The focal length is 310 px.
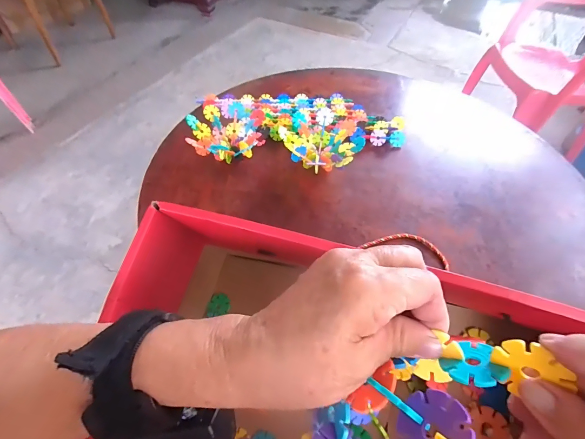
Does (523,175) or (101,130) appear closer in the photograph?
(523,175)

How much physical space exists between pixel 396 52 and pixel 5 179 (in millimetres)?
2054

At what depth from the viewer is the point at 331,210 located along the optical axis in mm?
521

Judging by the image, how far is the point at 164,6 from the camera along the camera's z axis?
6.801 feet

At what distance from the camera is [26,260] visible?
39.21 inches

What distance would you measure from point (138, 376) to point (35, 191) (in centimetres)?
139.5

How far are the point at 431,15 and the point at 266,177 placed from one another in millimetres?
2366

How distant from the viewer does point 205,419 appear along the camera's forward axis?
191 millimetres

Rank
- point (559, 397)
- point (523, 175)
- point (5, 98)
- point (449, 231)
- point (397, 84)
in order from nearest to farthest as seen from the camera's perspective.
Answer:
1. point (559, 397)
2. point (449, 231)
3. point (523, 175)
4. point (397, 84)
5. point (5, 98)

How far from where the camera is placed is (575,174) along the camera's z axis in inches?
23.06

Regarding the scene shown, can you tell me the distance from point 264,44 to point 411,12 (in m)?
1.13

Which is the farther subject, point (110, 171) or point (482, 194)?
point (110, 171)

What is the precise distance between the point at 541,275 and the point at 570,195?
0.20 meters

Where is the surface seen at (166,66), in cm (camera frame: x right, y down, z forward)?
(-71.1, -86.7, 175.4)

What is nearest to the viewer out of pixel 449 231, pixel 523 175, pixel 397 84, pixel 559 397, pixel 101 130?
pixel 559 397

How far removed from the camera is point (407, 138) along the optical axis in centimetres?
64.0

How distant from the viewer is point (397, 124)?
65.0 cm

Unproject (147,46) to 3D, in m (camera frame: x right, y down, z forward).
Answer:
(-0.853, -1.015, 1.821)

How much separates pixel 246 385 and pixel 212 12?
2374 mm

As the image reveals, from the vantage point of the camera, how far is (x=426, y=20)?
214.6cm

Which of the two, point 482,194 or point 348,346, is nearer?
point 348,346

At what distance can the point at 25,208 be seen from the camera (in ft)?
3.81

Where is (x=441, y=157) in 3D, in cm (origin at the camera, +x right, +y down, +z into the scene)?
(29.5, -12.4, 61.3)
